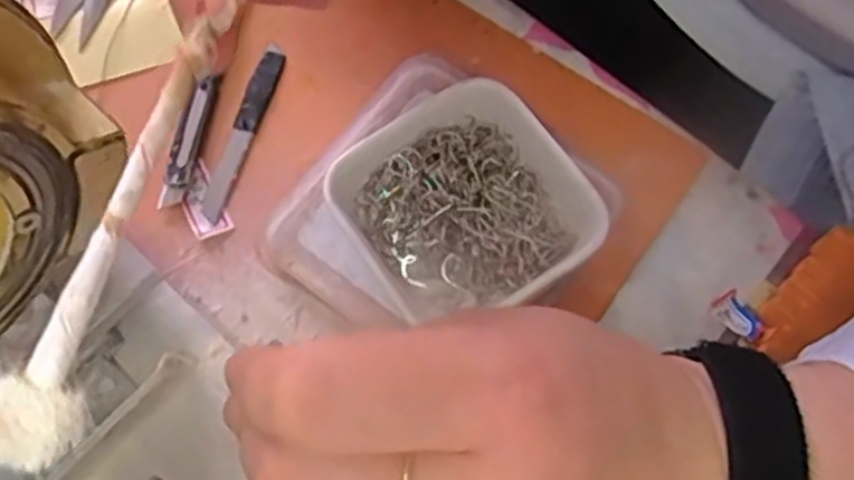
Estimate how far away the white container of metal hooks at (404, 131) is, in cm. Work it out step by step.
Edges: (373, 271), (559, 144)
Real size ~ 8.4 cm
Apparent size = sqrt((559 - 373)**2 + (271 - 144)**2) = 225 px
Focal length ~ 840 px
Depth = focal length * real size / apparent size = 840 * 8.4 / 225 = 31.4 cm
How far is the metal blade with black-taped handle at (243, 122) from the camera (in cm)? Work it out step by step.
Edges: (278, 46), (207, 219)
Real size ~ 7.7 cm
Apparent size = sqrt((278 - 207)**2 + (219 - 46)**2) = 187 px
Depth = focal length * real size / apparent size = 840 * 7.7 / 187 = 34.6 cm
